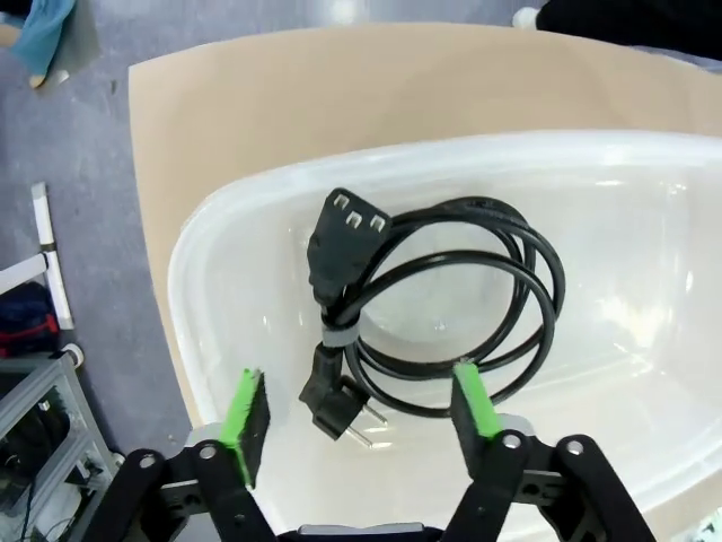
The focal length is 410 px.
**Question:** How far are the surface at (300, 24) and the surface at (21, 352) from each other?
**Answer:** About 140.5 centimeters.

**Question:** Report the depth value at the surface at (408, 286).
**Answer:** About 24.6 centimeters.

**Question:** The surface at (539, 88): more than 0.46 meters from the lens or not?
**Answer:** No.

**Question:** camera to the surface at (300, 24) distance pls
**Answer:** About 95.0 centimeters.

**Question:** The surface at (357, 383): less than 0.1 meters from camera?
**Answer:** No.

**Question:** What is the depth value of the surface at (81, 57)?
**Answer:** About 93.5 centimeters.

